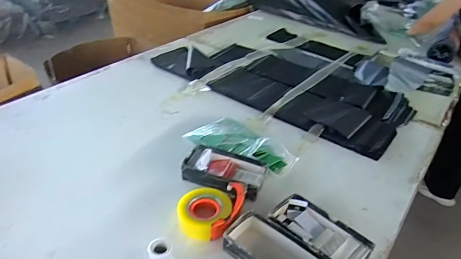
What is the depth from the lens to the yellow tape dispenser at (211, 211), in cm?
84.6
